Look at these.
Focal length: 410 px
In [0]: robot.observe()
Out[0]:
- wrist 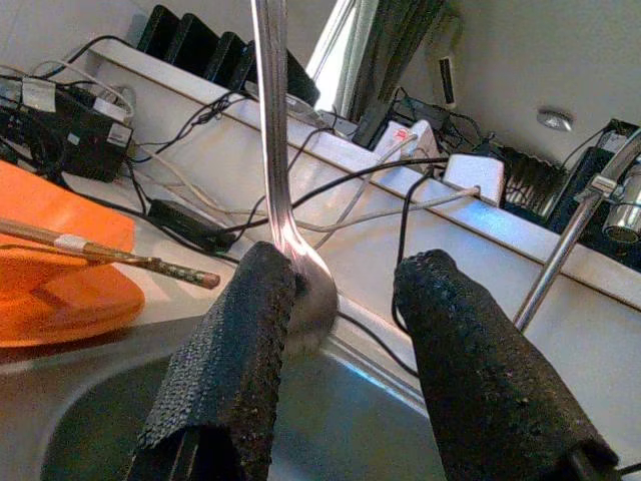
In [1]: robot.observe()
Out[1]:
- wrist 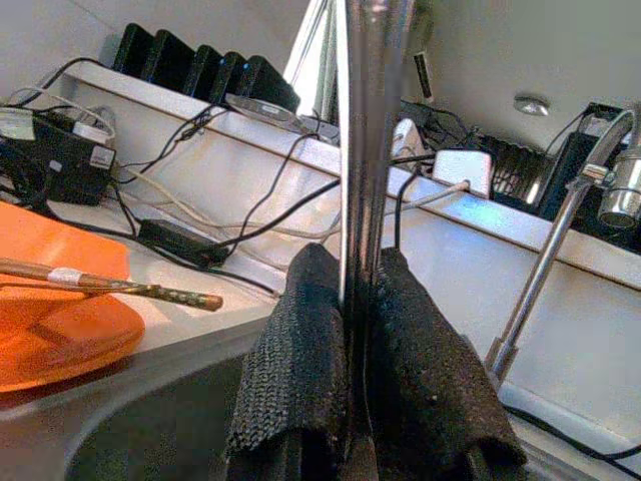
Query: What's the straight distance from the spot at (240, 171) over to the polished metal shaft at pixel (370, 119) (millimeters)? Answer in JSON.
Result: {"result_mm": 611}
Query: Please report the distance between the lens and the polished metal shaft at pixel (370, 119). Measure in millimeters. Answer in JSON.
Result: {"result_mm": 64}
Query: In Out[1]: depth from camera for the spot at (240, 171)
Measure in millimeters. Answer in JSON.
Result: {"result_mm": 652}
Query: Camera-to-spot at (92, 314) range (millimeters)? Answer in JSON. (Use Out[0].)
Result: {"result_mm": 285}
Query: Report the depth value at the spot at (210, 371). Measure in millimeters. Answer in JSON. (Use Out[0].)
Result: {"result_mm": 61}
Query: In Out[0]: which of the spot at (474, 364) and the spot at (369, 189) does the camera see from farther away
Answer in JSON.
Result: {"result": "spot at (369, 189)"}
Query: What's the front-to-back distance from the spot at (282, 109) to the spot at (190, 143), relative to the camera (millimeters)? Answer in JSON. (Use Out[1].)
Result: {"result_mm": 126}
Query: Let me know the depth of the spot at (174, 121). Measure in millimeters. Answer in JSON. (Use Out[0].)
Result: {"result_mm": 732}
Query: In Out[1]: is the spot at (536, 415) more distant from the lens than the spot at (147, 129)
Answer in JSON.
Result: {"result": false}
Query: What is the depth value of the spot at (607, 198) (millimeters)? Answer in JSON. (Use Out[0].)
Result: {"result_mm": 276}
